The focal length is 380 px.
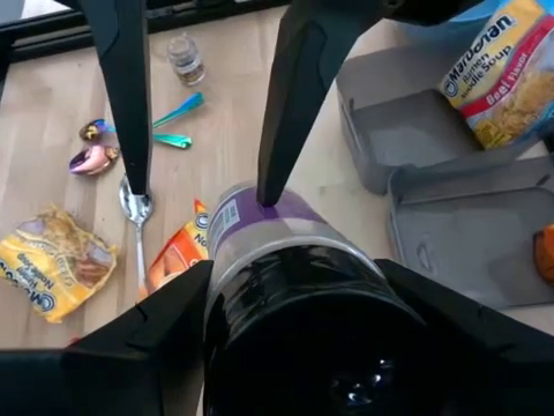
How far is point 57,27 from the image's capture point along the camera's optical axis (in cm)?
58.0

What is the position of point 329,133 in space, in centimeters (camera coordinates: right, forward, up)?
(6.4, 46.8, 9.3)

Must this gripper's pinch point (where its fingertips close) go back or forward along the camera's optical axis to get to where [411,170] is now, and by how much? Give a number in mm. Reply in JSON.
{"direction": "forward", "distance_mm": 249}

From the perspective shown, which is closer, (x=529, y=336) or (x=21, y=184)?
(x=529, y=336)

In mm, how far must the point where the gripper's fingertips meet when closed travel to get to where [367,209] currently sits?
327

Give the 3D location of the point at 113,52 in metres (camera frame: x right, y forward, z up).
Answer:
(-0.045, 0.099, 0.042)

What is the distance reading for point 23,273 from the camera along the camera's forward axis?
39.1 centimetres

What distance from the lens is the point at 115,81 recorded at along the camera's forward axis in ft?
0.332

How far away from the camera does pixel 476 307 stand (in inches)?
2.94

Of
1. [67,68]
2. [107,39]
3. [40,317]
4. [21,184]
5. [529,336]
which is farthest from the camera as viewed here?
[67,68]

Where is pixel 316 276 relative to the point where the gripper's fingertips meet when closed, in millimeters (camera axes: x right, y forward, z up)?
(3, -40, 6)

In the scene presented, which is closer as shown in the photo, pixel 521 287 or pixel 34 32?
pixel 521 287

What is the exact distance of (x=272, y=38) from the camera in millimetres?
543

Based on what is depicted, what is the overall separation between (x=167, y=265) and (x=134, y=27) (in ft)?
1.022

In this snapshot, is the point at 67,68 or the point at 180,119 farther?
the point at 67,68

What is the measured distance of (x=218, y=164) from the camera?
46.8 centimetres

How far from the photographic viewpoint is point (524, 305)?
1.184 ft

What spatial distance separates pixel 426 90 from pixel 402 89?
3.4 centimetres

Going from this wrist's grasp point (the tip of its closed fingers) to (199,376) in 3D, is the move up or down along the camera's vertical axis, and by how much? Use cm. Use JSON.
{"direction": "down", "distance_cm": 1.9}

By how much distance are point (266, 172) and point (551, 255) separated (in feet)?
1.176

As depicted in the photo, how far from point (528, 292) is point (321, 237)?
368 mm

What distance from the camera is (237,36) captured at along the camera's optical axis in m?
0.554

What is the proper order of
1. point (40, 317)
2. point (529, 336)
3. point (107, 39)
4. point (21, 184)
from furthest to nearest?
point (21, 184) → point (40, 317) → point (107, 39) → point (529, 336)

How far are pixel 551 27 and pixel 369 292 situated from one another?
393mm

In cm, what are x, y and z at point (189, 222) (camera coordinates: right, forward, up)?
(-9.6, 40.2, -1.6)

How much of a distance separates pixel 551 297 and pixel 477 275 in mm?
64

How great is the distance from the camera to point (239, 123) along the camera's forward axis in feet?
1.608
